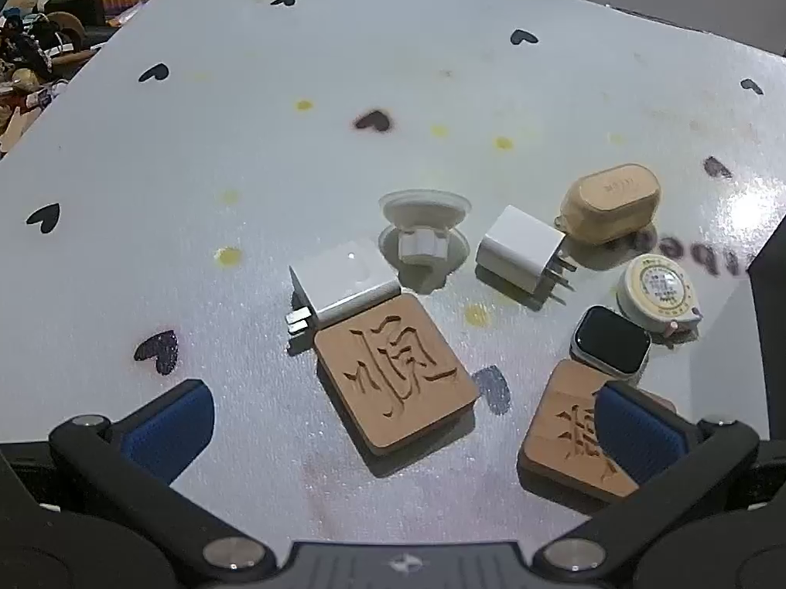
Would you say the carved wooden block at <390, 365> is wider than 1 inch?
(a) Yes
(b) No
(a) Yes

I'm wondering how far the carved wooden block at <390, 365> is from the white adapter at <519, 250>.
(a) 6.0 inches
(b) 4.1 inches
(b) 4.1 inches

From this vantage point, how far off is the carved wooden block at <390, 365>?
(a) 11.9 inches
(b) 7.0 inches
(a) 11.9 inches

